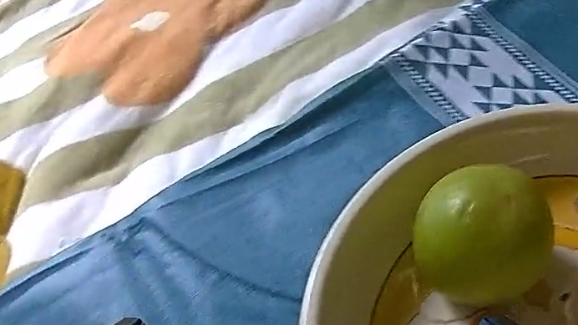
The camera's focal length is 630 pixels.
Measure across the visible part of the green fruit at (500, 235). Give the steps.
Physical span ≈ 5.2 cm
Endpoints: (413, 235), (553, 235)
Span in the image = 553 − 413 = 140 px
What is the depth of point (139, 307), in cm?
27.0
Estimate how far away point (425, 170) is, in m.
0.255
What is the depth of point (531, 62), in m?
0.321
